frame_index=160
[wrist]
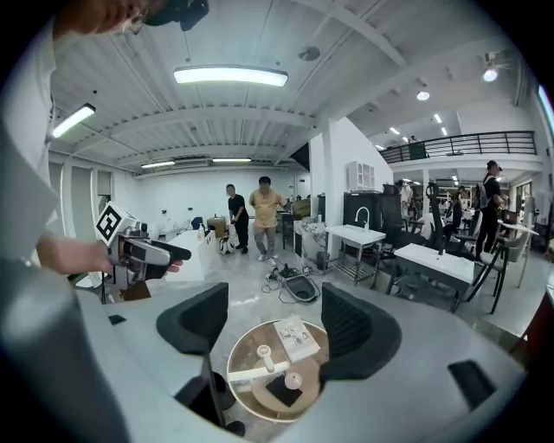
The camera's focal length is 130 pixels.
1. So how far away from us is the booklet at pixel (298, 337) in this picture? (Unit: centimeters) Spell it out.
fifty-eight centimetres
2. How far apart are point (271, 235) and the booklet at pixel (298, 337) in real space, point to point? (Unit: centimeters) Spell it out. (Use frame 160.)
two hundred six centimetres
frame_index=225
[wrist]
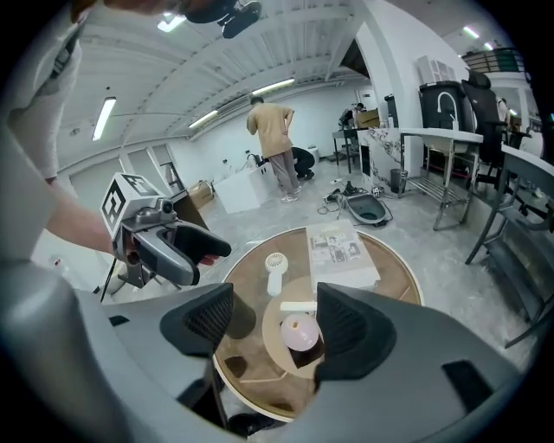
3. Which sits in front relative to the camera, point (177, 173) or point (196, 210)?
point (196, 210)
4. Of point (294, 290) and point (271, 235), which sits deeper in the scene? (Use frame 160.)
point (271, 235)
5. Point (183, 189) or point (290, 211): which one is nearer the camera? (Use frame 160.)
point (290, 211)
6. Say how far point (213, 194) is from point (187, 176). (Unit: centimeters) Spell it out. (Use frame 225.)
one hundred sixty-one centimetres
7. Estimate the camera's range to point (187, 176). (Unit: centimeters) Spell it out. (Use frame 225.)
four hundred fifty-nine centimetres
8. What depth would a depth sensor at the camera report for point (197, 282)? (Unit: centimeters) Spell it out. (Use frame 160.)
one hundred eighty-six centimetres
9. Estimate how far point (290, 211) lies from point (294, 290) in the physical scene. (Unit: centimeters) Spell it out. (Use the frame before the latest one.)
two hundred forty-seven centimetres
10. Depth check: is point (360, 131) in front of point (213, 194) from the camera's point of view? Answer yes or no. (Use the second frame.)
yes
